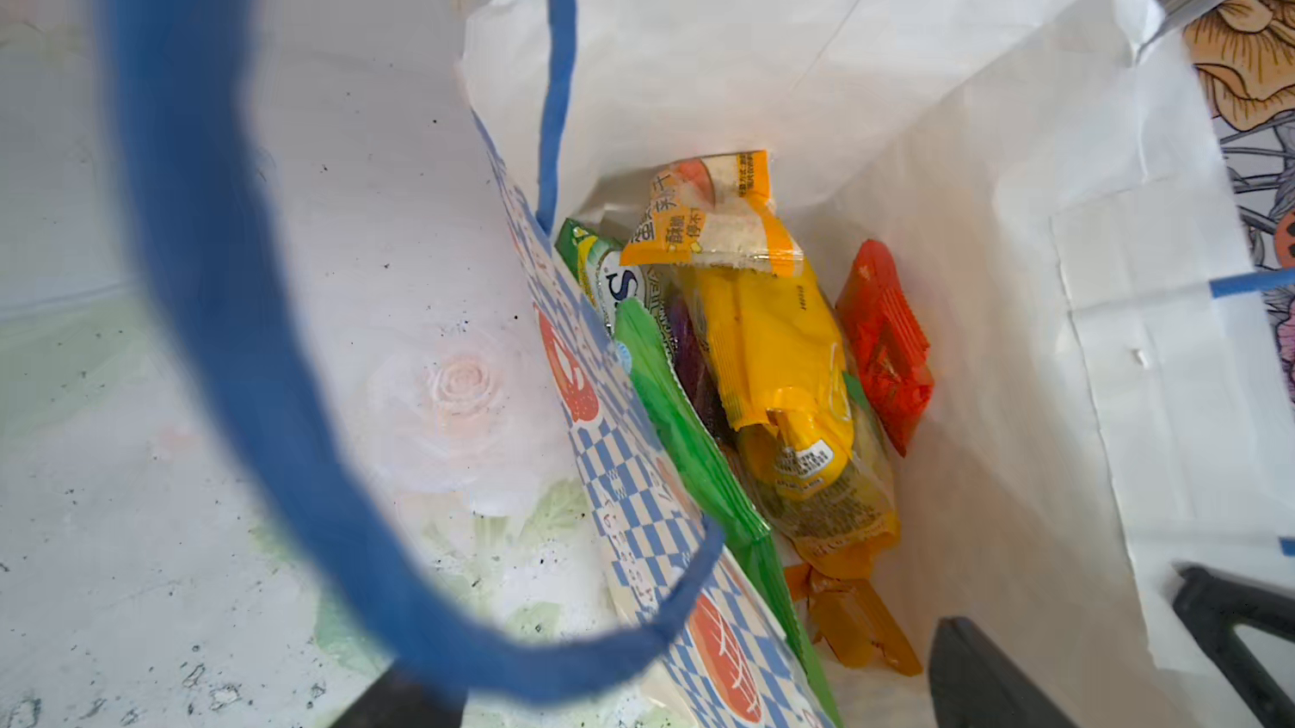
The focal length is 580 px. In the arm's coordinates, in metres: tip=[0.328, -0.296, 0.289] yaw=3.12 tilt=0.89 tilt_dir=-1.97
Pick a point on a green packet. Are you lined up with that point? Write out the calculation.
Green packet: pixel (699, 459)
Going straight down, the gripper lands at: (498, 581)
Gap right in the picture ≈ 0.044 m
Gap up in the picture ≈ 0.045 m
Picture right, in the arm's axes = (cos(yaw), sin(yaw)) = (cos(3.12), sin(3.12)) = (-1.000, 0.022)
Picture up, in the arm's axes = (-sin(yaw), cos(yaw)) = (-0.022, -1.000)
Move = gap right × picture right + gap up × picture up = 0.044 × (-1.000, 0.022) + 0.045 × (-0.022, -1.000) = (-0.045, -0.044) m
Goal = tip + move = (0.328, -0.296) + (-0.045, -0.044) = (0.283, -0.340) m
Length of the move = √((-0.045)² + (-0.044)²) = 0.063 m
Lined up (within 0.02 m)? 0.063 ≥ 0.02, so no
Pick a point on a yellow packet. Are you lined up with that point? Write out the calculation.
Yellow packet: pixel (710, 223)
Going straight down, the gripper lands at: (498, 581)
Gap right in the picture ≈ 0.055 m
Gap up in the picture ≈ 0.143 m
Picture right, in the arm's axes = (cos(yaw), sin(yaw)) = (cos(3.12), sin(3.12)) = (-1.000, 0.022)
Picture up, in the arm's axes = (-sin(yaw), cos(yaw)) = (-0.022, -1.000)
Move = gap right × picture right + gap up × picture up = 0.055 × (-1.000, 0.022) + 0.143 × (-0.022, -1.000) = (-0.058, -0.142) m
Goal = tip + move = (0.328, -0.296) + (-0.058, -0.142) = (0.270, -0.438) m
Length of the move = √((-0.058)² + (-0.142)²) = 0.153 m
Lined up (within 0.02 m)? 0.153 ≥ 0.02, so no
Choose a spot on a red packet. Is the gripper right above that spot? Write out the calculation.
Red packet: pixel (888, 341)
Going straight down, the gripper lands at: (498, 581)
Gap right in the picture ≈ 0.164 m
Gap up in the picture ≈ 0.111 m
Picture right, in the arm's axes = (cos(yaw), sin(yaw)) = (cos(3.12), sin(3.12)) = (-1.000, 0.022)
Picture up, in the arm's axes = (-sin(yaw), cos(yaw)) = (-0.022, -1.000)
Move = gap right × picture right + gap up × picture up = 0.164 × (-1.000, 0.022) + 0.111 × (-0.022, -1.000) = (-0.166, -0.107) m
Goal = tip + move = (0.328, -0.296) + (-0.166, -0.107) = (0.162, -0.403) m
Length of the move = √((-0.166)² + (-0.107)²) = 0.197 m
Lined up (within 0.02 m)? 0.197 ≥ 0.02, so no
